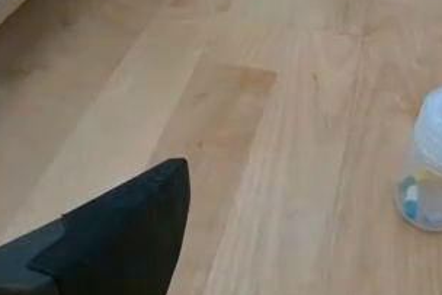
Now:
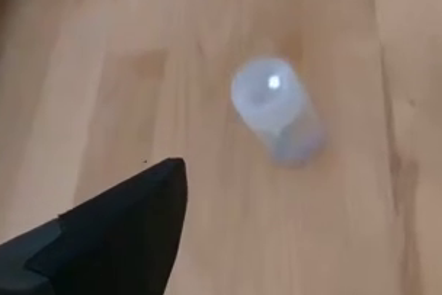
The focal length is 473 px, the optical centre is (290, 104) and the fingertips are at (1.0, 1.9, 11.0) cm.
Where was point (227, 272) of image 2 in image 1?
out of view
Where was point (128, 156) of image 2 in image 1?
[213, 166]
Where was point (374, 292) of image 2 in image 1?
out of view
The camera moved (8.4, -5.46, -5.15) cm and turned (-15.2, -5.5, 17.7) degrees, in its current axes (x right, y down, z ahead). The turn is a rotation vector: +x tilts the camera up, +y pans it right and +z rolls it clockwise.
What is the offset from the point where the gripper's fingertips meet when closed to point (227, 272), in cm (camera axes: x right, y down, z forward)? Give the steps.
Same point in image 1: out of view, so can't triangulate
Estimated depth ≈ 23.8 cm
Right of the camera = (x - centre x) * depth / focal length = (227 - 290) * 23.8 / 473 = -3.2 cm
Down from the camera = (y - centre y) * depth / focal length = (272 - 104) * 23.8 / 473 = 8.5 cm
Offset = (right, down, depth) - fingertips = (-3.2, 8.5, 23.8) - (1.0, 1.9, 11.0) = (-4.2, 6.6, 12.8) cm
Would the fingertips close on that exact spot? no
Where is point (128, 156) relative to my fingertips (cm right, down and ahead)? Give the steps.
Same point in image 1: (213, 166)
Lens distortion: small
With the camera's turn undone = (213, 166) rotated by (15.2, 5.5, -17.7) degrees = (262, 55)
Shift in x = 262 - 128 = 134 px
Pixels from centre = 262 - 290 = -28 px
Depth = (focal length * move right - pixels from centre * move ahead) / shift = (473 * 8.4 - (-28) * (-5.15)) / 134 = (3973.2 - 144.2) / 134 = 3829 / 134 = 28.6 cm
Right of the camera = (x - centre x) * depth / focal length = (128 - 290) * 28.6 / 473 = -9.8 cm
Down from the camera = (y - centre y) * depth / focal length = (156 - 104) * 28.6 / 473 = 3.1 cm
Offset = (right, down, depth) - fingertips = (-9.8, 3.1, 28.6) - (1.0, 1.9, 11.0) = (-10.8, 1.2, 17.6) cm
Would the fingertips close on that exact spot? no
